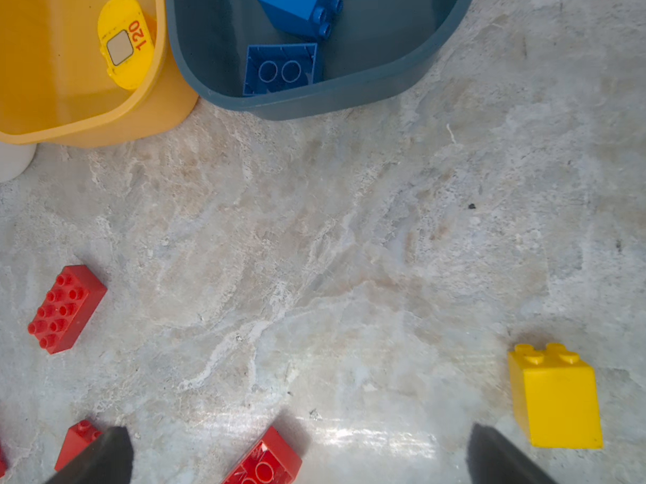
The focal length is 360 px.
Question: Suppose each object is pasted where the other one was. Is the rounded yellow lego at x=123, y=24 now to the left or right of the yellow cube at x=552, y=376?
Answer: right

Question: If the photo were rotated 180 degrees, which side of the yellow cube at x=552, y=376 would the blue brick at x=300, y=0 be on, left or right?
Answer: right

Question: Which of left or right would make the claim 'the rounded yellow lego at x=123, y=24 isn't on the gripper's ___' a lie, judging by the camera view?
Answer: left

